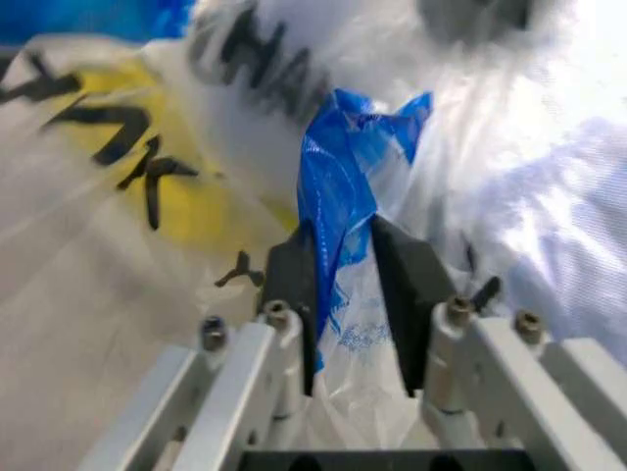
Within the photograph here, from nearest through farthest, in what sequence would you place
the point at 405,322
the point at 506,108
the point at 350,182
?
the point at 405,322, the point at 350,182, the point at 506,108

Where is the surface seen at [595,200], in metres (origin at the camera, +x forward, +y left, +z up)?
(0.136, -0.123, 0.012)

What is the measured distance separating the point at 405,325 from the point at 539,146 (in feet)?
0.368

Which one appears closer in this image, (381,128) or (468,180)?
(381,128)

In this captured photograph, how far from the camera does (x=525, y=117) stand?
156mm

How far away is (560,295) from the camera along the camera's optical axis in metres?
0.138

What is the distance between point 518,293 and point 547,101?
7.1 cm

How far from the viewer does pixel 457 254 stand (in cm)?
16.3

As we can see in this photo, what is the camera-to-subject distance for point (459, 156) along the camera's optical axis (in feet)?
0.558

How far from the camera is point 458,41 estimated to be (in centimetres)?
17.6

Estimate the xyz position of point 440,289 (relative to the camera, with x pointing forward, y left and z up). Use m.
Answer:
(0.089, -0.036, -0.011)

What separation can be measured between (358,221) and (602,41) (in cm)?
13.1

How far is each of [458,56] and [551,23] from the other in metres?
0.042

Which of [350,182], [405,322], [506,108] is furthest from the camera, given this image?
[506,108]

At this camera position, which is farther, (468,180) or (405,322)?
(468,180)

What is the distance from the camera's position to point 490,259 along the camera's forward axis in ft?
0.508

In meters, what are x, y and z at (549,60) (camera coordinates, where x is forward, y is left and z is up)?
(0.153, -0.117, 0.064)

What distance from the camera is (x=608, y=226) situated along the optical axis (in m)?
0.132

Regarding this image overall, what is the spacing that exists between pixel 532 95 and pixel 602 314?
3.19 inches

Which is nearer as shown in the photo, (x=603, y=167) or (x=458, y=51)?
(x=603, y=167)

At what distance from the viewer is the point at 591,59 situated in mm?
144

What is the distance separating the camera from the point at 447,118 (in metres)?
0.176
